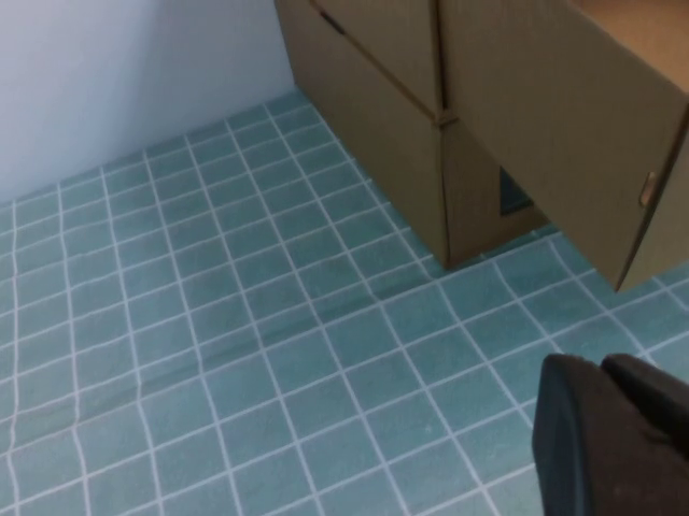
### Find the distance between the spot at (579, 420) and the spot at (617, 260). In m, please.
0.258 m

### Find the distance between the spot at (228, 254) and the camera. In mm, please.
605 mm

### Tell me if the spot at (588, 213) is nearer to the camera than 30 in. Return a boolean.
True

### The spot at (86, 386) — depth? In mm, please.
523 mm

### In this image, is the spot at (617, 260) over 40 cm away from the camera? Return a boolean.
False

